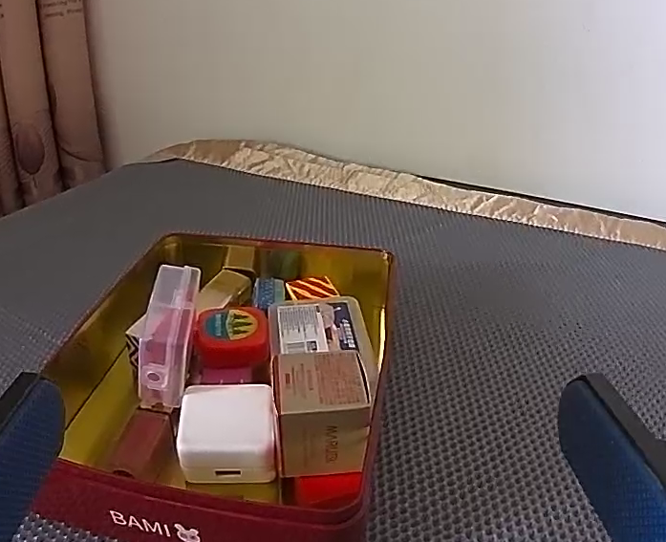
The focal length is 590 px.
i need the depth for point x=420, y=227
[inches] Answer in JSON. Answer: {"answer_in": 22.0}
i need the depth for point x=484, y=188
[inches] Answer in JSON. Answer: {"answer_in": 26.4}
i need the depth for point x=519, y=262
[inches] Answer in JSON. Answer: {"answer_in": 19.5}
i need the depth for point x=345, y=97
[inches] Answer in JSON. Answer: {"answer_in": 27.8}
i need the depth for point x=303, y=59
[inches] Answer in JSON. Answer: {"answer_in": 28.0}
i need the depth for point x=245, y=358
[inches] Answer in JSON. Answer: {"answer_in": 13.4}
